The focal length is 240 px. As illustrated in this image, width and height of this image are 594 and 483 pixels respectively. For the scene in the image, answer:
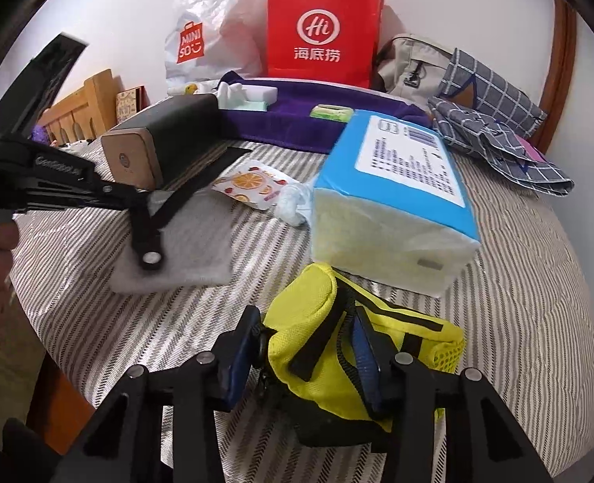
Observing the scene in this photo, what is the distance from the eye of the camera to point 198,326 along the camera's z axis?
0.12 metres

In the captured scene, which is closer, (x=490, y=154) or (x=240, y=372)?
(x=240, y=372)

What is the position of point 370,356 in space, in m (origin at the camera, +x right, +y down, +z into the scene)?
(0.026, 0.041, 0.076)

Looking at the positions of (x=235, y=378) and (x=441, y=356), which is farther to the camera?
(x=441, y=356)

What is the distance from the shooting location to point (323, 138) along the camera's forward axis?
0.24 m

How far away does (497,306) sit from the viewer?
129mm

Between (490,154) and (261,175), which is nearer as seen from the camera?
(261,175)

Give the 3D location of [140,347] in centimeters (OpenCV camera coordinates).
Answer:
(-9.1, 6.0, 10.8)

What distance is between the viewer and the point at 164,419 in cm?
8.3

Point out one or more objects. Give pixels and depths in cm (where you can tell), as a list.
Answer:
- pale grey cloth (182, 251): 15.5 cm
- white bag (206, 35)
- red bag (319, 35)
- fruit-print packet (253, 186): 19.2 cm
- blue tissue pack (394, 203): 10.2 cm
- checked grey cloth (496, 133): 28.2 cm

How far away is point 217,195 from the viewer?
0.640ft

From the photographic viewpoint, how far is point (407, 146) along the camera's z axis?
14.7cm

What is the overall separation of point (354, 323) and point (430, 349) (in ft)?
0.13

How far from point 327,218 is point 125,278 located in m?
0.14

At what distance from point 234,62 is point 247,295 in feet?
1.72

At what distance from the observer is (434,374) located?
0.07 m

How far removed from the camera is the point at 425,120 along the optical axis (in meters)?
0.25

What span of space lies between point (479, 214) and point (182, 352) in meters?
0.28
